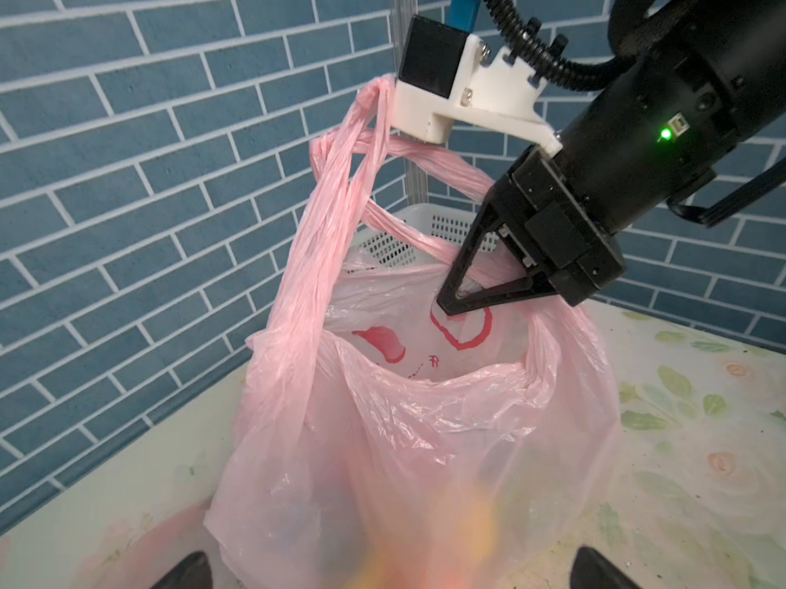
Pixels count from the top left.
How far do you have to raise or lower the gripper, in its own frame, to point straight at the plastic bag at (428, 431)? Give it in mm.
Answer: 35mm down
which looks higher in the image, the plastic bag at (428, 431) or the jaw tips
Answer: The plastic bag at (428, 431)
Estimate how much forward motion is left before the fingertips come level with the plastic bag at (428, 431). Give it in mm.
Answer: About 89mm
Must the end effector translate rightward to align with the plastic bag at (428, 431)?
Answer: Yes
